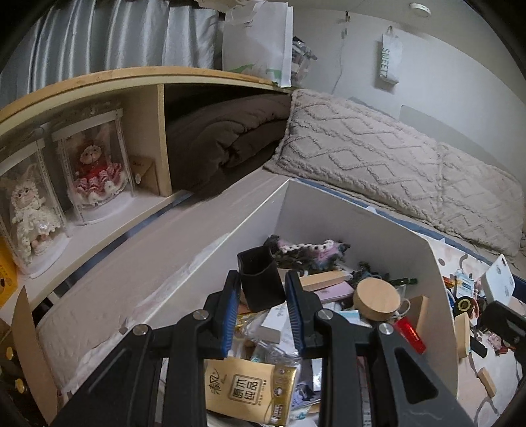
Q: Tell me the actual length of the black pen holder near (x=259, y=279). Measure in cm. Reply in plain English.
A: The estimated length of the black pen holder near (x=259, y=279) is 3.7 cm.
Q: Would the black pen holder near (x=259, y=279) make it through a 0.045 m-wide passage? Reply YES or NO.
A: YES.
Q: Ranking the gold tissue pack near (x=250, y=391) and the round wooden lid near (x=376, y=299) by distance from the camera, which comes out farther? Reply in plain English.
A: Of the pair the gold tissue pack near (x=250, y=391) and the round wooden lid near (x=376, y=299), the one farther out is the round wooden lid.
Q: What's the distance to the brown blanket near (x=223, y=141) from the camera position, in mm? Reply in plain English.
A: The brown blanket near (x=223, y=141) appears at a camera distance of 398 mm.
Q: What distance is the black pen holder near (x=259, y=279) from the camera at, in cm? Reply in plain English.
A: From the lens, the black pen holder near (x=259, y=279) is about 10.3 cm away.
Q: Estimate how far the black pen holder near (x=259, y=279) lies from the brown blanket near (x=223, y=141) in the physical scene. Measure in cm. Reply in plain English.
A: Measured in 3D, the distance from the brown blanket near (x=223, y=141) to the black pen holder near (x=259, y=279) is 36.8 cm.
